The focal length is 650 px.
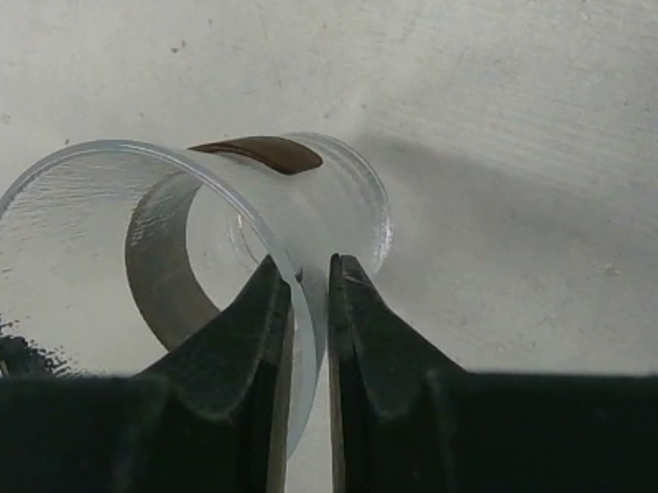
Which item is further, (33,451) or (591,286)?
(591,286)

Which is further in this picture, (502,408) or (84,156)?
(84,156)

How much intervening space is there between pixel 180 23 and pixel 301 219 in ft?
0.596

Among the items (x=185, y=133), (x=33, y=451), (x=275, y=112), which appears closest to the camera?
(x=33, y=451)

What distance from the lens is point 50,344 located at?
0.164 meters

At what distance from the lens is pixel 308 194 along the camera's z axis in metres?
0.177

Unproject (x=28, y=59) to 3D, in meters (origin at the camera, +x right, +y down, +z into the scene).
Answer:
(-0.170, -0.105, 0.354)

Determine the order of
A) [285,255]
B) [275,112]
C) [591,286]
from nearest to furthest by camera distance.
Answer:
[285,255] < [591,286] < [275,112]

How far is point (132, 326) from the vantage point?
7.22 inches

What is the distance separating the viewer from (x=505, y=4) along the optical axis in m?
0.224

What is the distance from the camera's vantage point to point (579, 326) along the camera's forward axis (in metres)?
0.248

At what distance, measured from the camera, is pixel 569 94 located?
8.81 inches

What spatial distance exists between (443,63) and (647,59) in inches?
2.77

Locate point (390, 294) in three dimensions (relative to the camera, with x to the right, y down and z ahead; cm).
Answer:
(2.7, 2.0, 28.4)

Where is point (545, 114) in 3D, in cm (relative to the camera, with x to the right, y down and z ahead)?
(7.8, -4.8, 23.0)

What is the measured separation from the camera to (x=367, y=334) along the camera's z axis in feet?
0.314

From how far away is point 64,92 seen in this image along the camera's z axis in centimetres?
34.7

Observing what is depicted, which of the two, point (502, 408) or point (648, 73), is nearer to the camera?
point (502, 408)

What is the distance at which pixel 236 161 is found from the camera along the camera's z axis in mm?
162

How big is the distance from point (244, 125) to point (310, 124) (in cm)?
3.5

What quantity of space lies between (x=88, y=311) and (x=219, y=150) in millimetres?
56

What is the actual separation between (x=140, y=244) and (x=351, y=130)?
113 millimetres

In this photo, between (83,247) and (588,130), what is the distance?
17.0 cm
